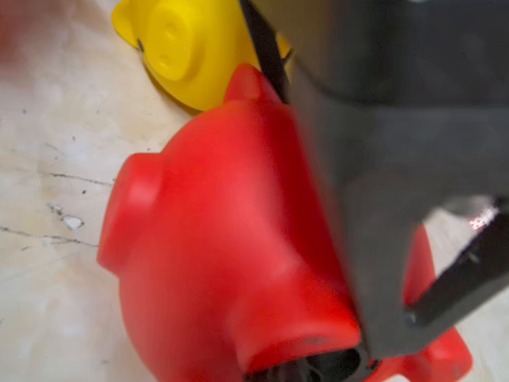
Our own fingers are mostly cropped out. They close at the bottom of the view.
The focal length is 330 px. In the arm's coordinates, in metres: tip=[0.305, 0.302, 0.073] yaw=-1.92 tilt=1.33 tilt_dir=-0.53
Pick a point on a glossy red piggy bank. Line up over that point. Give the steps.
Glossy red piggy bank: pixel (217, 247)
Spot straight below the gripper: (273, 380)
Offset right in the image: about -0.032 m
Offset up in the image: about 0.017 m
Image right, in the arm's axes = (cos(yaw), sin(yaw)) = (cos(-1.92), sin(-1.92)) = (-0.342, -0.940)
Image up, in the arm's axes = (-sin(yaw), cos(yaw)) = (0.940, -0.342)
Move = offset right * image right + offset up * image up = -0.032 * (-0.342, -0.940) + 0.017 * (0.940, -0.342) = (0.027, 0.024) m
Goal = tip + move = (0.305, 0.302) + (0.027, 0.024) = (0.332, 0.326) m
Length of the move = sqrt(0.027^2 + 0.024^2) = 0.036 m
Lined up to begin with (within 0.02 m)? 0.036 >= 0.02, so no
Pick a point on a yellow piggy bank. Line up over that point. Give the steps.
Yellow piggy bank: pixel (181, 20)
Spot straight below the gripper: (273, 380)
Offset right in the image: about -0.064 m
Offset up in the image: about 0.138 m
Image right, in the arm's axes = (cos(yaw), sin(yaw)) = (cos(-1.92), sin(-1.92)) = (-0.342, -0.940)
Image up, in the arm's axes = (-sin(yaw), cos(yaw)) = (0.940, -0.342)
Move = offset right * image right + offset up * image up = -0.064 * (-0.342, -0.940) + 0.138 * (0.940, -0.342) = (0.152, 0.013) m
Goal = tip + move = (0.305, 0.302) + (0.152, 0.013) = (0.457, 0.315) m
Length of the move = sqrt(0.152^2 + 0.013^2) = 0.153 m
Lined up to begin with (within 0.02 m)? 0.153 >= 0.02, so no
